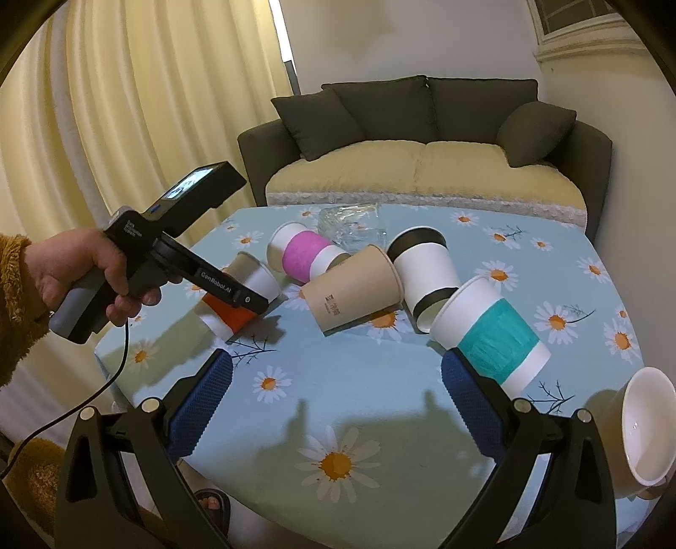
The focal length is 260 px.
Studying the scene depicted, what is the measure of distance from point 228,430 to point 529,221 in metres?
0.53

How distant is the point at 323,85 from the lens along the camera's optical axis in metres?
1.06

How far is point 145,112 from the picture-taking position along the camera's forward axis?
593 millimetres

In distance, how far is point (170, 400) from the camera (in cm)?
7.0

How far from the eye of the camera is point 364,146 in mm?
981

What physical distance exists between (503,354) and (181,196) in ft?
0.87

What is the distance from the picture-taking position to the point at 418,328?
249 millimetres

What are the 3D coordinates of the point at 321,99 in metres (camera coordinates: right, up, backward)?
(-0.062, 0.803, -0.951)

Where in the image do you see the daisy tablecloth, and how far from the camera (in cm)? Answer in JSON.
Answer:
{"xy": [359, 380], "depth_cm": 21.7}

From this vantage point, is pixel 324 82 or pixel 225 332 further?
pixel 324 82

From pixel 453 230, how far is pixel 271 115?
1344 mm

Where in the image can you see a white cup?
(642,435)

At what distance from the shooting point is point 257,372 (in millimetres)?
242

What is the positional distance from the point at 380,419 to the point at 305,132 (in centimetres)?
104.5

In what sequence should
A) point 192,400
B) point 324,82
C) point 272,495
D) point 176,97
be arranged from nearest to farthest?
1. point 192,400
2. point 272,495
3. point 176,97
4. point 324,82

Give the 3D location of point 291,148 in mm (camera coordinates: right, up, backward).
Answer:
(-187, 561, -992)

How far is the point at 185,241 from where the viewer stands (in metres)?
0.92

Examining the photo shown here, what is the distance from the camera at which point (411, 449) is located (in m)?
0.16

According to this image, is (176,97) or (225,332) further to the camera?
(176,97)

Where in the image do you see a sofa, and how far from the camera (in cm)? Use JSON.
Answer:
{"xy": [423, 139], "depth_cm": 104.4}
